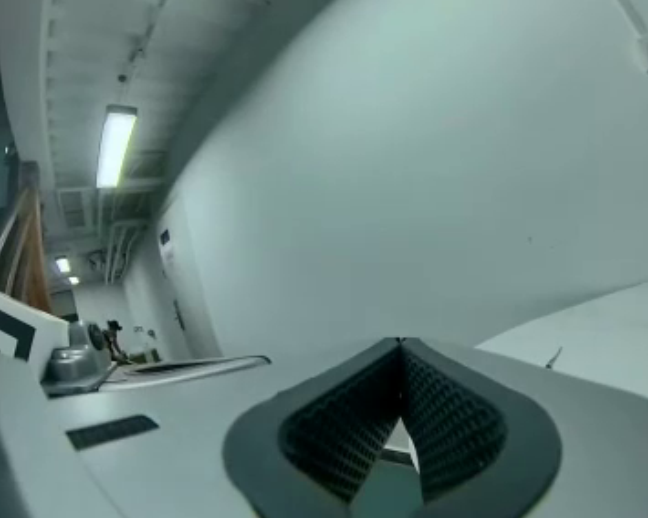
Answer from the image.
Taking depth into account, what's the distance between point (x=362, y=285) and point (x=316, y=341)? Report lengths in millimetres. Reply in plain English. Taking depth into account, point (x=362, y=285) and point (x=316, y=341) are 469 mm apart.
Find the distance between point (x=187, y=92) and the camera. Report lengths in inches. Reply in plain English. Seen from the camera, point (x=187, y=92) lies at a depth of 72.4 in.
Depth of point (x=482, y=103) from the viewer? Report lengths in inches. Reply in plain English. Point (x=482, y=103) sits 24.4 in from the camera.
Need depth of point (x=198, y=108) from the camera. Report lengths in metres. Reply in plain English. Point (x=198, y=108) has a depth from the camera of 1.924 m.
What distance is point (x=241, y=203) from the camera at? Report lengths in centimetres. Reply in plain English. Point (x=241, y=203) is at a depth of 162.9 cm.
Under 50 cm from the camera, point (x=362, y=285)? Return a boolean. False
